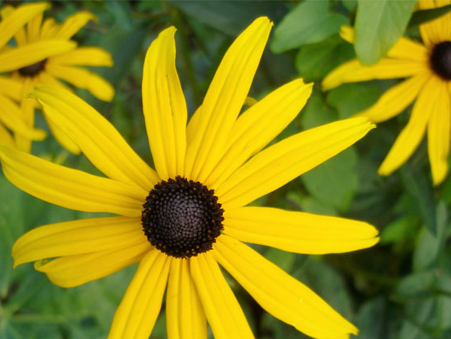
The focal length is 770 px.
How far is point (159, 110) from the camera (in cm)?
16.1
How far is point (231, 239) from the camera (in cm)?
16.4
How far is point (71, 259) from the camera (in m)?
0.166
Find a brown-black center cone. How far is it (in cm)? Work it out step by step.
Position in the image: (181, 217)
Edge pixels: (146, 198), (216, 237)
Size in the image = √((216 - 146)² + (237 - 198)²) = 80 px
True size ≈ 1.7 cm
Distance from the camera = focal length · true size / size in the image = 770 · 1.7 / 80 = 16.4 cm
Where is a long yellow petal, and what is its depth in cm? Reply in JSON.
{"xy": [232, 333], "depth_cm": 16.0}
